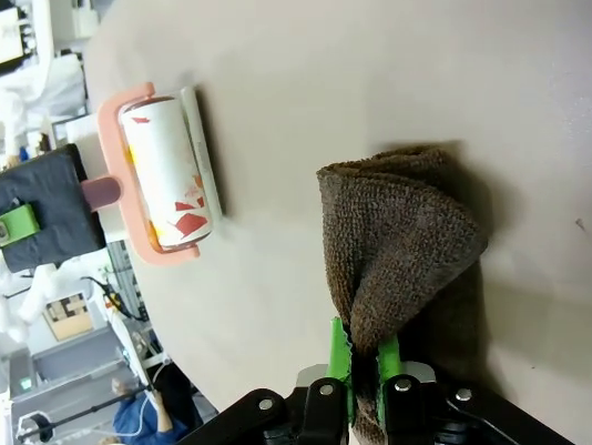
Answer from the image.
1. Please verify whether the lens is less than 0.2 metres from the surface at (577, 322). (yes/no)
Yes
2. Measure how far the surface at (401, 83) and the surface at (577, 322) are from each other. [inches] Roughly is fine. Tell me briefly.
The real-world distance between the surface at (401, 83) and the surface at (577, 322) is approximately 4 inches.
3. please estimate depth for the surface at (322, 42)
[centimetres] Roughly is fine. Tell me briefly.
The depth of the surface at (322, 42) is 17 centimetres.
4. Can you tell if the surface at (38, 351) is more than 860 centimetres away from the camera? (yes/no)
No
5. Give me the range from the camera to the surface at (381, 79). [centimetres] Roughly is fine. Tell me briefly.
The z-distance from the camera to the surface at (381, 79) is 16 centimetres.
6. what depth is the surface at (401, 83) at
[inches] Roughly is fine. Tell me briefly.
The camera sees the surface at (401, 83) at a depth of 6 inches.
